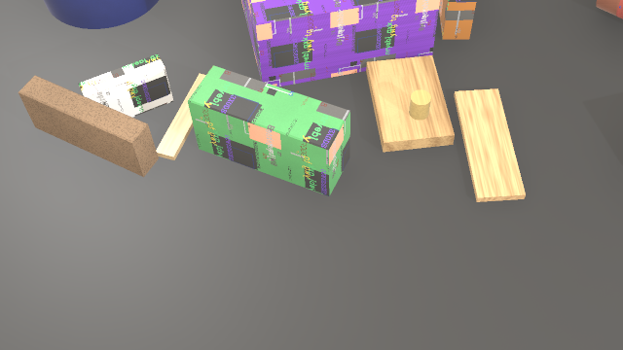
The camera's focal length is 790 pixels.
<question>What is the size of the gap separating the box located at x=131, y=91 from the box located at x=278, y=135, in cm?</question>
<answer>3.4</answer>
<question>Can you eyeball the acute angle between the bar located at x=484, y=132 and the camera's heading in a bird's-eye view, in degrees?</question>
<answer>1</answer>
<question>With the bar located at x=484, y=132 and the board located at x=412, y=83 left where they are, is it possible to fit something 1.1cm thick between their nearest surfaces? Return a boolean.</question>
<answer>false</answer>
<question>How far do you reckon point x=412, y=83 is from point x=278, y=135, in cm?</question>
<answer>11.2</answer>
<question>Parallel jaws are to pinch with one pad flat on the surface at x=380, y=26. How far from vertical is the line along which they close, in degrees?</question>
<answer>90</answer>
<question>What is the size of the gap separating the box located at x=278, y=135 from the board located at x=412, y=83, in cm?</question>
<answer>2.1</answer>
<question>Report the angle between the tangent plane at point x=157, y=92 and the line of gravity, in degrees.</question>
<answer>0</answer>
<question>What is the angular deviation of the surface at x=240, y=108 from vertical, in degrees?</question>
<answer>90</answer>
